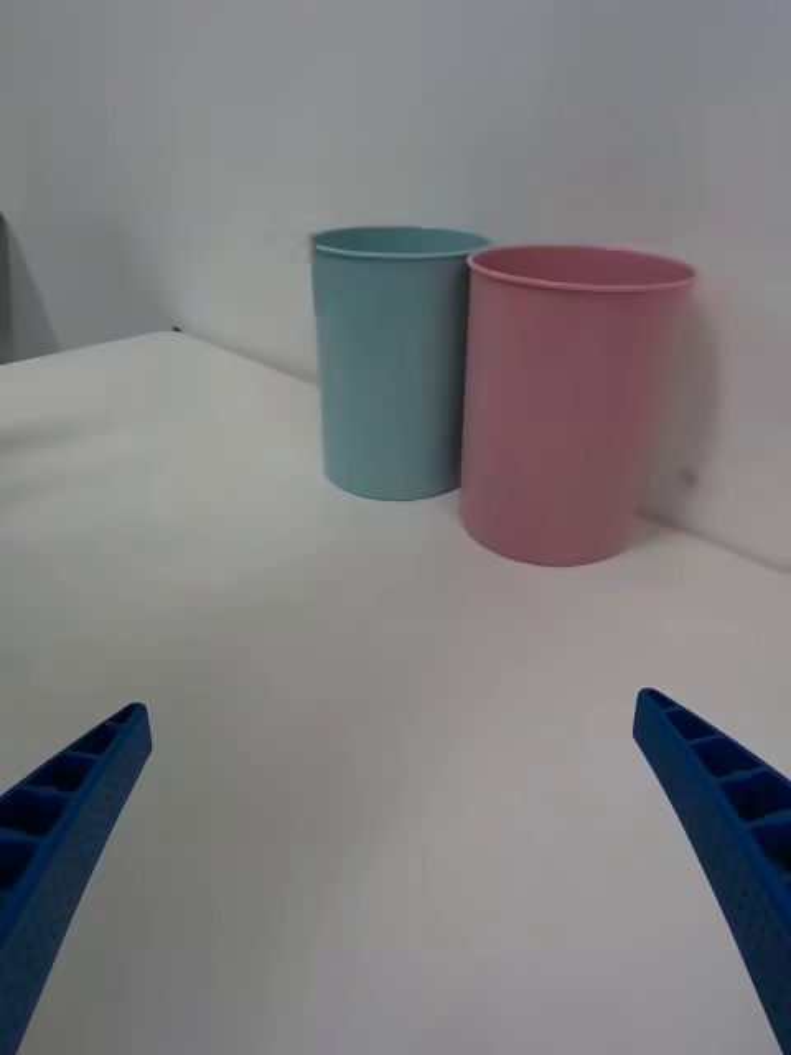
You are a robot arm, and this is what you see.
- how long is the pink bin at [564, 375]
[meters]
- Around 0.264 meters.
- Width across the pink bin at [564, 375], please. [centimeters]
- Around 13.9 centimeters.
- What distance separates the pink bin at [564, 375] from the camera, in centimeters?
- Around 44.5 centimeters.
